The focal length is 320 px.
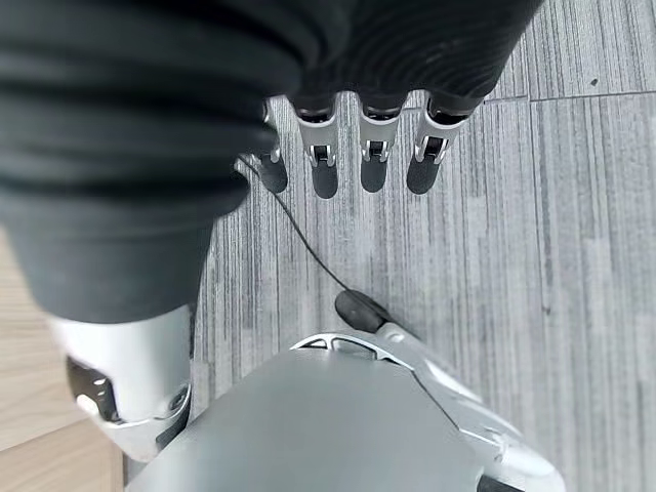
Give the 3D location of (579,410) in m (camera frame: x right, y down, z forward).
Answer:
(0.442, 0.242, 0.524)

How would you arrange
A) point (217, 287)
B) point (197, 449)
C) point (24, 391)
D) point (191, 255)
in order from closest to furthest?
1. point (191, 255)
2. point (197, 449)
3. point (24, 391)
4. point (217, 287)

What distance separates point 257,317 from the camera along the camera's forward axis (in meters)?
0.647

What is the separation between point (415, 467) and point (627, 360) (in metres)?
0.650

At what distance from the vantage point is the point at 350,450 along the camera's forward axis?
0.094 metres

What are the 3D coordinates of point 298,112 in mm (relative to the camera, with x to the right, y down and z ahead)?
(-5, -60, 128)

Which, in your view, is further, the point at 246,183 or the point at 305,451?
the point at 305,451

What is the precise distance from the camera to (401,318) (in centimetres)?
59.4

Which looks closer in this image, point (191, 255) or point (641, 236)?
point (191, 255)

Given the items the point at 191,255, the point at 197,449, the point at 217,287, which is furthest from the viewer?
the point at 217,287

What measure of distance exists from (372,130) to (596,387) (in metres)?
0.636

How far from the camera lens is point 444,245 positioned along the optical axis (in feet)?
1.926

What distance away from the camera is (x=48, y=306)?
0.059 metres

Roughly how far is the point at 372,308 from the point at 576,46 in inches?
23.53

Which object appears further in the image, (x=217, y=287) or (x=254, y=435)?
(x=217, y=287)

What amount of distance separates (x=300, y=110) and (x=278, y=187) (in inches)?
2.50

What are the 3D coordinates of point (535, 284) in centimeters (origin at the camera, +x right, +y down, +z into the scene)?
(38.4, 3.6, 55.0)

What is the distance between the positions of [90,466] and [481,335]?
741 mm

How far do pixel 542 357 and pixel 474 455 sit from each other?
0.553m

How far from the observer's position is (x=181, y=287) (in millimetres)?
66

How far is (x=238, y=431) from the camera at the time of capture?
9.7cm

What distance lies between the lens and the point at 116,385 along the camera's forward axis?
71mm

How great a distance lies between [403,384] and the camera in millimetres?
143
